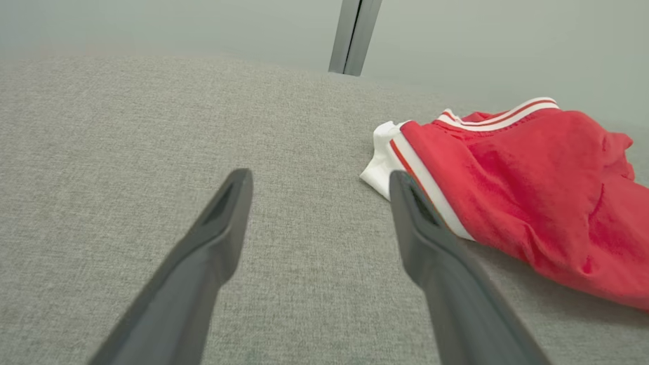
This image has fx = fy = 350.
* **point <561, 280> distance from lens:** 191 millimetres.
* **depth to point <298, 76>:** 382 millimetres.
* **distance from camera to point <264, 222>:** 209 millimetres.
